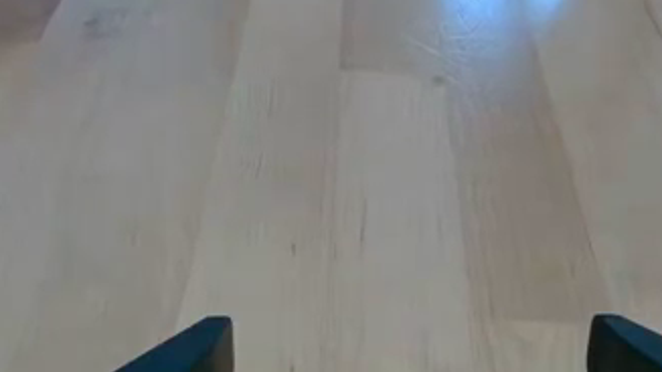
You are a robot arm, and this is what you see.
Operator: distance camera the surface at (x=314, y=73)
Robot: About 30.2 cm.
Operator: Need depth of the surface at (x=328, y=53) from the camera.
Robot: Its depth is about 31.2 cm.
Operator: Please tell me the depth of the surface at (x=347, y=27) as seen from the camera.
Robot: Roughly 32.9 cm from the viewpoint.
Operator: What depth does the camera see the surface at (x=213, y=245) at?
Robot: Maybe 23.0 cm.
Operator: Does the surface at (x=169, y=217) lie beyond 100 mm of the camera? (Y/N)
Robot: Y.
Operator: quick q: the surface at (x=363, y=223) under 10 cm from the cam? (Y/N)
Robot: N.
